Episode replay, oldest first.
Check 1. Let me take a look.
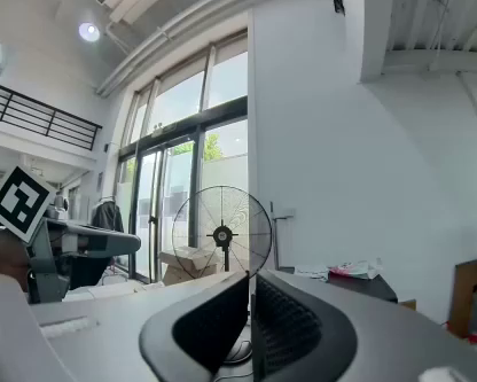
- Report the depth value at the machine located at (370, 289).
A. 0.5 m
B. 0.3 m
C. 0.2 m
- A
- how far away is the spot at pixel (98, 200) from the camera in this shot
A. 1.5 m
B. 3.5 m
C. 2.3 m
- B
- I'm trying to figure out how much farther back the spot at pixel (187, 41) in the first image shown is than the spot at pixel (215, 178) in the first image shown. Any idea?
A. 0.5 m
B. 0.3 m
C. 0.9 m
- A
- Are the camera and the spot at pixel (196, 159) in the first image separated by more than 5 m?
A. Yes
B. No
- B
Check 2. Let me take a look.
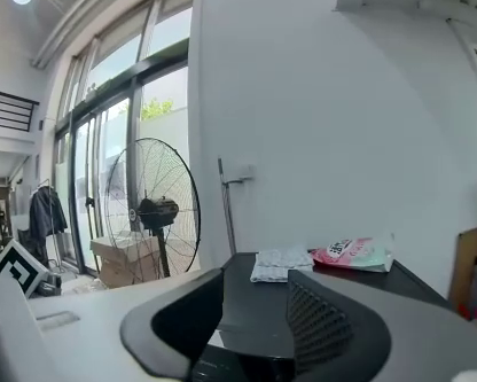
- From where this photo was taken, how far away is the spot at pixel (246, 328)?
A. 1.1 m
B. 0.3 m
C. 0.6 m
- B
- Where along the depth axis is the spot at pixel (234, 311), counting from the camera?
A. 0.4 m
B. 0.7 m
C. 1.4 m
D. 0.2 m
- A
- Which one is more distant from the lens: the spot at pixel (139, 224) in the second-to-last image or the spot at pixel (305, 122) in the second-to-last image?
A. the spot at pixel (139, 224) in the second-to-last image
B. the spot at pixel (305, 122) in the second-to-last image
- A
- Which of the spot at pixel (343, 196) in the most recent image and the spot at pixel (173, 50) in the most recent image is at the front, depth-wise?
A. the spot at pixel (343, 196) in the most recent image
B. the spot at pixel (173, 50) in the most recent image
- A
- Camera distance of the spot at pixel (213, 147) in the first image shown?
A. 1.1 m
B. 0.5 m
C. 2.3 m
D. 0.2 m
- C
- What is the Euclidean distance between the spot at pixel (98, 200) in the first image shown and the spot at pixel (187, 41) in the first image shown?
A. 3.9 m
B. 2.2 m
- A
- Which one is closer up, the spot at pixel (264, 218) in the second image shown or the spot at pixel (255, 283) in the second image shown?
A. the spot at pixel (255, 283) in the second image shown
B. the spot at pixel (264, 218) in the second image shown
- A
